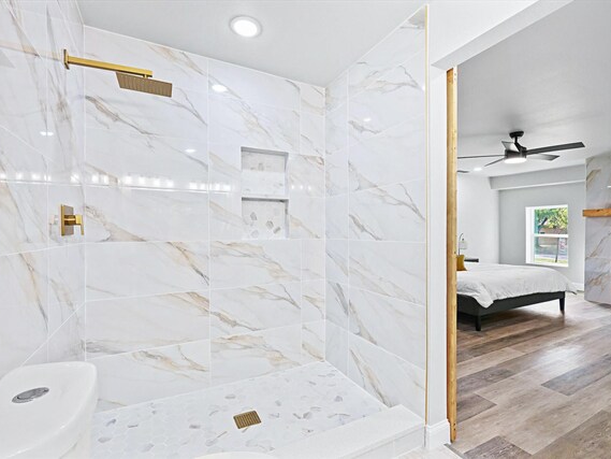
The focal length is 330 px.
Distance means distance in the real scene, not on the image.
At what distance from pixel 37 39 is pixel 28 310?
0.96m

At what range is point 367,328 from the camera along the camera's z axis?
227 centimetres

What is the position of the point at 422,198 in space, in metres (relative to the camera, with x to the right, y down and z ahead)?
(0.65, -0.17, 1.81)

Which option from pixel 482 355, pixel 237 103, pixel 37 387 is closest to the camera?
pixel 37 387

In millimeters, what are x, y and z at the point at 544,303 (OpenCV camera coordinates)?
(4017, 1242, 5450)

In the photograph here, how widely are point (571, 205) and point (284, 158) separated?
22.6 feet

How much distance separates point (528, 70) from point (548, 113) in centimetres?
126

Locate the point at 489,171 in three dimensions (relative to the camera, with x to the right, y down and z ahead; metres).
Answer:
(3.96, -1.25, 7.01)

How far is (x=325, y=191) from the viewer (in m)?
2.75

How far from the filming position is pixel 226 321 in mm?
2382

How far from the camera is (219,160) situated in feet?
7.74

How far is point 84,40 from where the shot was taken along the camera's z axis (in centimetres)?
202

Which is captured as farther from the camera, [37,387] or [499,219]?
[499,219]

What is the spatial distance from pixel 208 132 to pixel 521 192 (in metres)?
7.69

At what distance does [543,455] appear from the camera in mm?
1787

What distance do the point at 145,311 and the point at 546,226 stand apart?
321 inches

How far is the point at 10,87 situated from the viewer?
97 cm

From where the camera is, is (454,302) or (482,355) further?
(482,355)

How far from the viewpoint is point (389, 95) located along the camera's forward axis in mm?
2068

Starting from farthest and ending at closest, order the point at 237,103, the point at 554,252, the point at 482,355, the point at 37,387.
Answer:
the point at 554,252, the point at 482,355, the point at 237,103, the point at 37,387

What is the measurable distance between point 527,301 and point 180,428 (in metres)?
4.57

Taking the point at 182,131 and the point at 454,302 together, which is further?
the point at 182,131

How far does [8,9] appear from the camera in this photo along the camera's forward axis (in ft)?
3.18
